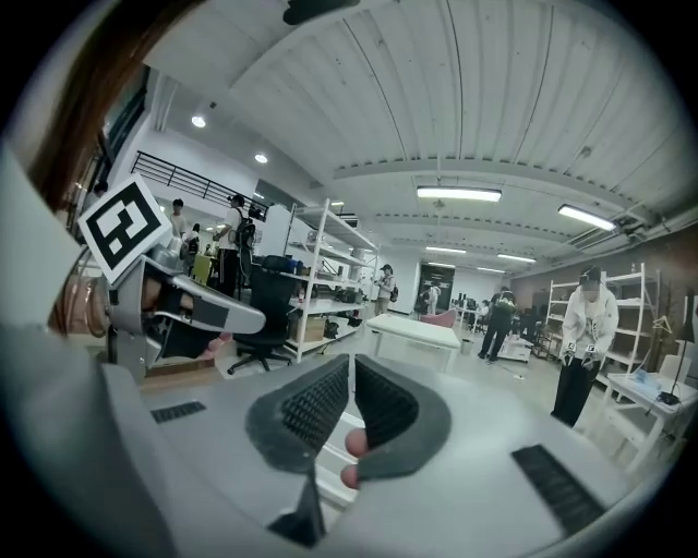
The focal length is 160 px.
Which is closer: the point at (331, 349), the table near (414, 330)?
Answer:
That would be the table near (414, 330).
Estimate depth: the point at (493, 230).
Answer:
I'd say 2.94 meters.
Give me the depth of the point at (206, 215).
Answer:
It's about 5.29 meters away.
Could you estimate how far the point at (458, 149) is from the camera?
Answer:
Looks like 1.57 meters.
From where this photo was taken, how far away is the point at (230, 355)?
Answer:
Roughly 1.51 meters from the viewpoint.
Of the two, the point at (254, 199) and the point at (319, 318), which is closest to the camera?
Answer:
The point at (319, 318) is closest.
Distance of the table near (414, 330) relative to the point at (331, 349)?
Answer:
About 1.51 meters apart.
